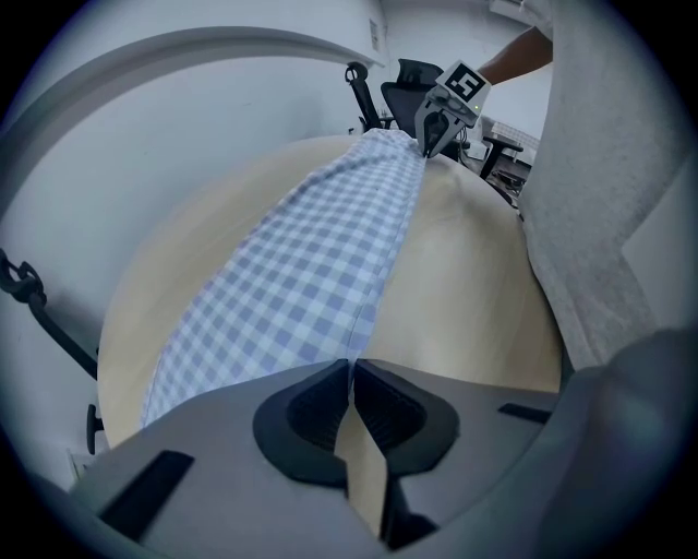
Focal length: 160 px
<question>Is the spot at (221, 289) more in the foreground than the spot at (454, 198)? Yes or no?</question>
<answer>Yes</answer>
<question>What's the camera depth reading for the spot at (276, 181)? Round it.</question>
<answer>29cm</answer>
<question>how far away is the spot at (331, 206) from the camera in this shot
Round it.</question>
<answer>21cm</answer>
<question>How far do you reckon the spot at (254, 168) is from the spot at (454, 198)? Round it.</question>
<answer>49cm</answer>
